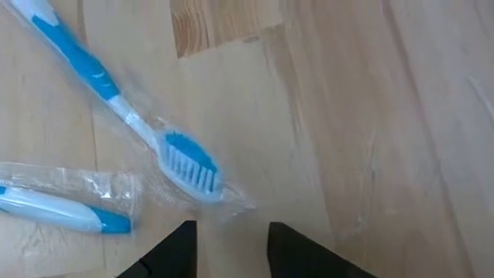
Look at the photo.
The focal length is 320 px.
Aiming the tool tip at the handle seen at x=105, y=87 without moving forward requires 5.3 centimetres to the left and 4.4 centimetres up.
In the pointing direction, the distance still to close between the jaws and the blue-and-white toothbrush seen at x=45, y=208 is 2.6 centimetres.
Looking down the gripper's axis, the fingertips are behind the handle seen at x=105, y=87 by 4.9 centimetres.
